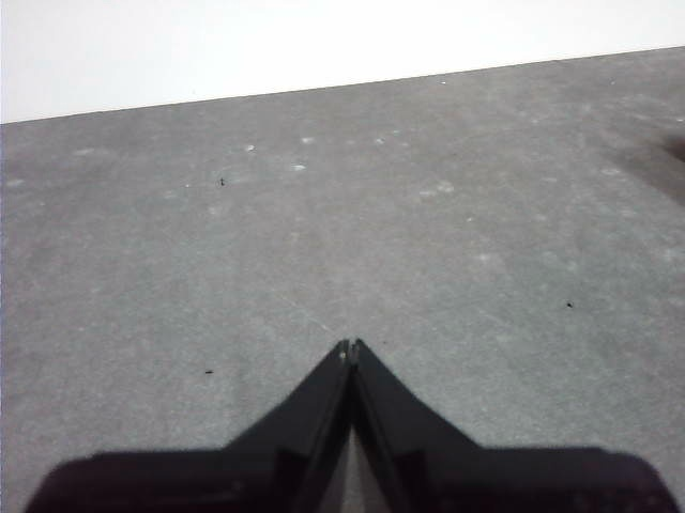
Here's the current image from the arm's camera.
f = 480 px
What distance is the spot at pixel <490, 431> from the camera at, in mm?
Approximately 234 millimeters.
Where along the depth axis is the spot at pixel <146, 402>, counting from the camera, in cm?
The depth is 25.9 centimeters.
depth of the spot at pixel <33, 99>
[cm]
Its depth is about 65.5 centimeters.
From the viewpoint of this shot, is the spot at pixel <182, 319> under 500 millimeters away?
Yep
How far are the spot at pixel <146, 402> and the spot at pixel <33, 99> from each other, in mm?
About 585 millimeters, straight-line.
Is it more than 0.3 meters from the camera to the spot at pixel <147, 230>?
Yep
